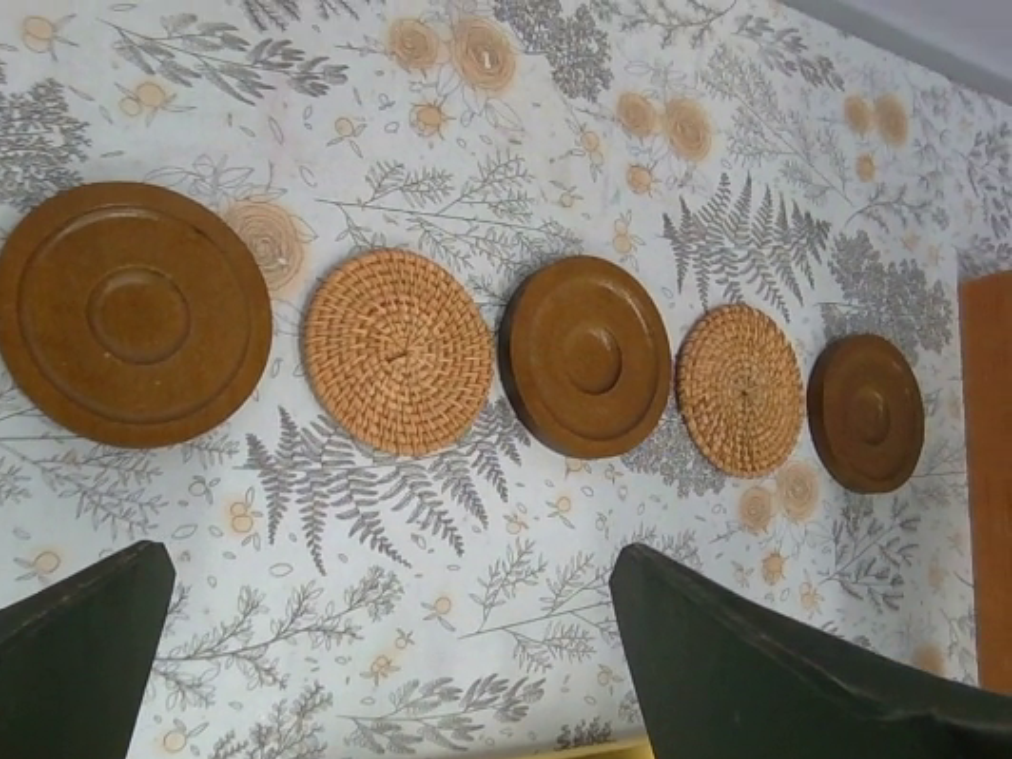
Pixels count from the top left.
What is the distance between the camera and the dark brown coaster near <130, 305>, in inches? Close to 11.8 inches.
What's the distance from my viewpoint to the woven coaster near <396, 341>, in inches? Approximately 13.8 inches.
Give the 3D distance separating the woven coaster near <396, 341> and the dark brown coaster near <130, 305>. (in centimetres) About 11.9 centimetres, straight-line.
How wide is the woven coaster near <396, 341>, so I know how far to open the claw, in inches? 3.8 inches
